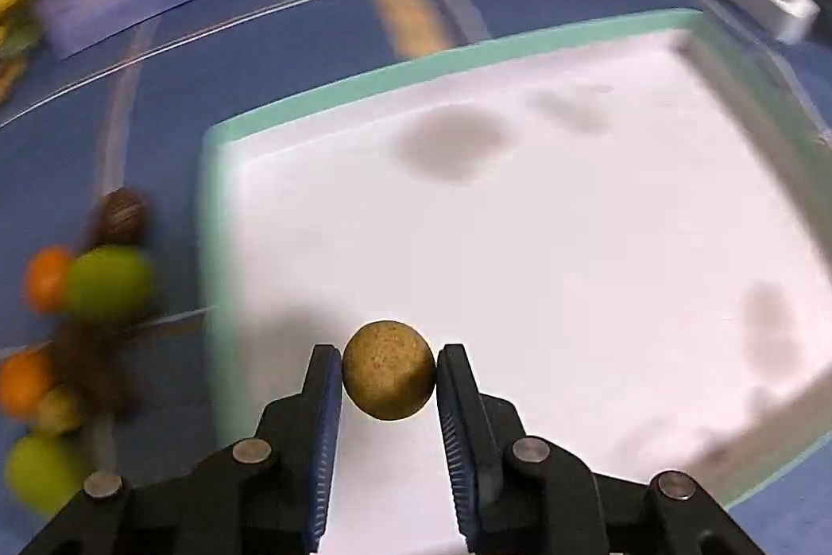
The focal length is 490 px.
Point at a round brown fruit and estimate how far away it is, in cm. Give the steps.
Position in the image: (387, 360)
Endpoints: (388, 320), (388, 420)
Span in pixels = 420 − 320 = 100 px
Actual span ≈ 2.6 cm
Distance from the camera = focal length × actual span ÷ span in pixels = 490 × 2.6 ÷ 100 = 12.7 cm
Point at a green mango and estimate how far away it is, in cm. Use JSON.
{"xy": [109, 289], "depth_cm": 19.4}
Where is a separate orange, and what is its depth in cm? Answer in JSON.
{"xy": [48, 270], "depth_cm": 20.5}
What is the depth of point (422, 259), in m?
0.20
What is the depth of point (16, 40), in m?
0.36
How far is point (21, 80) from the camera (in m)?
0.34
